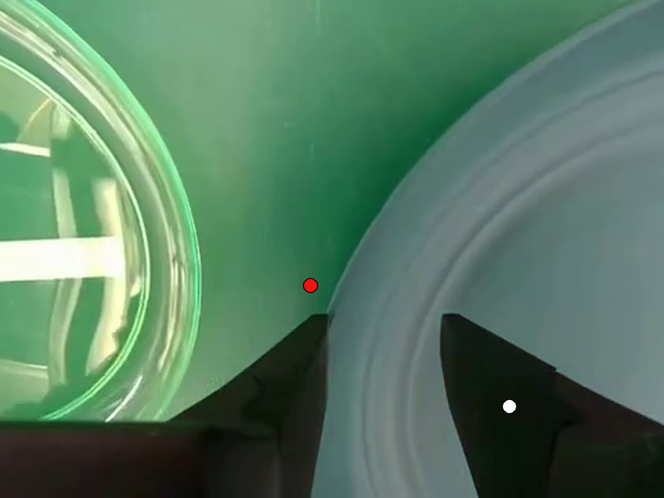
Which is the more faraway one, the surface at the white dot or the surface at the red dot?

The surface at the red dot

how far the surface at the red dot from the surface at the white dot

Around 84 mm

